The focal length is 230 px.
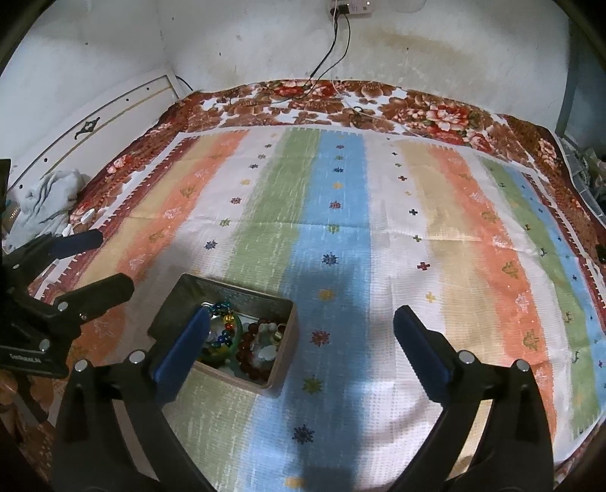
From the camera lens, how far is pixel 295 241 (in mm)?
355

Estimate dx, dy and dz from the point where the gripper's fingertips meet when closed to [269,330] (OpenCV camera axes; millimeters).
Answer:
(-39, 60, 120)

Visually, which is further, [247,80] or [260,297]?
[247,80]

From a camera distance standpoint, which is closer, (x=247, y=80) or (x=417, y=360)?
(x=417, y=360)

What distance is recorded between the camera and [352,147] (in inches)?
21.78

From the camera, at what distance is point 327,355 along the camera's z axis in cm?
23.8

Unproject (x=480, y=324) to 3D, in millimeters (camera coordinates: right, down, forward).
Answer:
(242, 109, 235)

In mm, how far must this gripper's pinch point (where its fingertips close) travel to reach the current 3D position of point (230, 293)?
145

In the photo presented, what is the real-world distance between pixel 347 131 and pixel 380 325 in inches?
22.41

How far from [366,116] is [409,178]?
39.4 cm

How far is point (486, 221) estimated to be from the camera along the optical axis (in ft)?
1.189

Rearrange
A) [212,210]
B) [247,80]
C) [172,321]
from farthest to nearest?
[247,80]
[212,210]
[172,321]

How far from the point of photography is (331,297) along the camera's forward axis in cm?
28.9

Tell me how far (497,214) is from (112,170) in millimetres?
1144

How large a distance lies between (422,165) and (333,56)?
691 millimetres

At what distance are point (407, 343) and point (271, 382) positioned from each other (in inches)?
4.90

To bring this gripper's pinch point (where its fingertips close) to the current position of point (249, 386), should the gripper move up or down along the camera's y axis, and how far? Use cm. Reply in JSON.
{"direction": "down", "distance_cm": 8.5}

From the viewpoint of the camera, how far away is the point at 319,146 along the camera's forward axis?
558 mm

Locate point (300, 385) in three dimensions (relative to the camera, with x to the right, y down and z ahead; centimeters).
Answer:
(-0.3, 15.0, 21.6)

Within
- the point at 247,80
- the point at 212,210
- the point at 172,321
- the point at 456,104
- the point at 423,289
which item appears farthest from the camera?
the point at 247,80

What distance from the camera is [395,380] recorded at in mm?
206

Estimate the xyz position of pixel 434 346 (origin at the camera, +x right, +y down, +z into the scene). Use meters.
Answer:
(0.052, 0.040, 0.075)

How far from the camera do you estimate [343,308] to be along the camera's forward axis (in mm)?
277

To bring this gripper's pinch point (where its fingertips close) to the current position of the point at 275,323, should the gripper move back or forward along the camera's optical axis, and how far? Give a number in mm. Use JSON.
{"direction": "forward", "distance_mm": 127}

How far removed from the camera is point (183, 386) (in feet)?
0.676

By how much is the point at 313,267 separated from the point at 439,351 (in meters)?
0.253

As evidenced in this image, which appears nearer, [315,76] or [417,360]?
[417,360]
